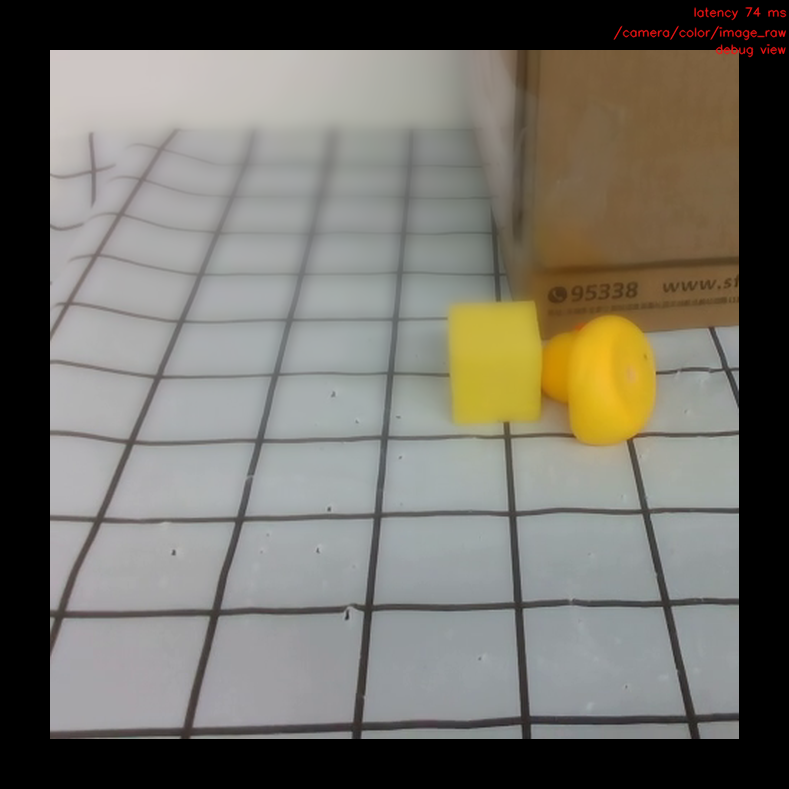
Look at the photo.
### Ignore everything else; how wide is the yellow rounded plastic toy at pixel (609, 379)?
About 1.7 in.

